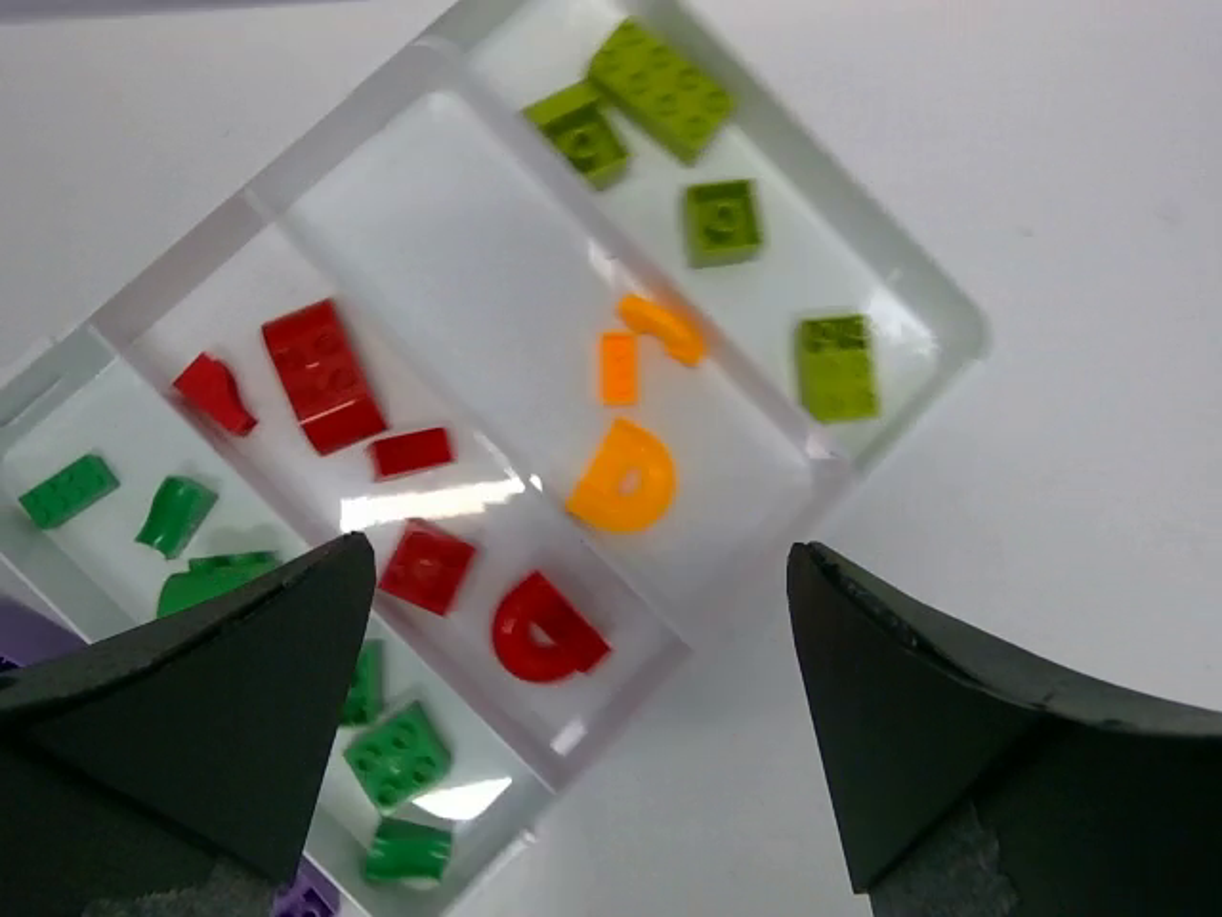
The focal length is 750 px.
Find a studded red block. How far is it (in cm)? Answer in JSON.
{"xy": [325, 383], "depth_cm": 31.2}
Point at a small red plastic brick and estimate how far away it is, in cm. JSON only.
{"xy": [205, 383], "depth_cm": 30.9}
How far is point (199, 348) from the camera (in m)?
0.324
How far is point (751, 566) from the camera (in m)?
0.347
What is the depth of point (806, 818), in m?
0.344
